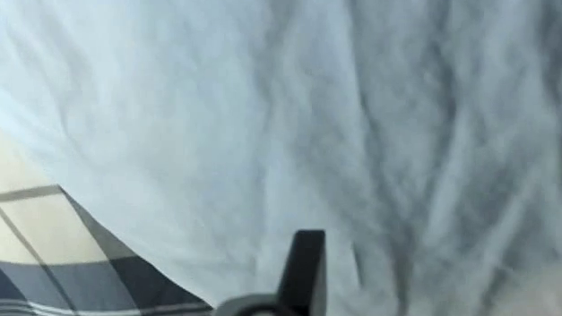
- How far is the point at column 182, row 99 from me, looking through this camera?
- The camera is 0.230 metres from the point at column 182, row 99.
- What distance separates the point at column 472, row 1 from the camera?
- Somewhere near 0.169 metres.
- Please tell me the depth of the point at column 379, row 123 as seen from the camera.
- Maybe 0.199 metres.
- Depth to the point at column 54, row 149, please.
- 0.284 metres.
- I need the depth offset of the point at column 200, row 239 relative to the point at column 432, row 108, please.
- Depth difference is 0.083 metres.
